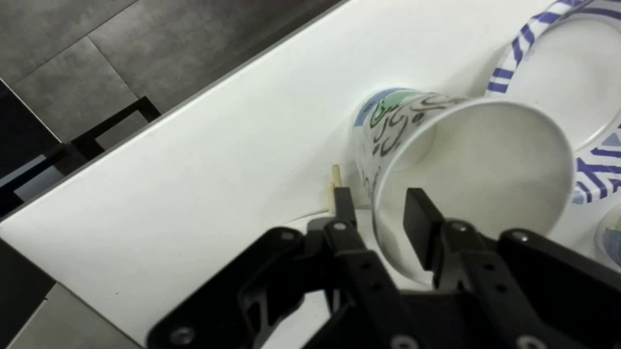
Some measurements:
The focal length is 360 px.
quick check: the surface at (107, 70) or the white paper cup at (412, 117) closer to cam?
the white paper cup at (412, 117)
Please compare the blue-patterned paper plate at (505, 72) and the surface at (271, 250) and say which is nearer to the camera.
the surface at (271, 250)
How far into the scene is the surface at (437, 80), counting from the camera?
239 millimeters
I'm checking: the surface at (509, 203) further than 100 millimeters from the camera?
yes
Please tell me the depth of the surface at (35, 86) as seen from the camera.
1098 millimeters
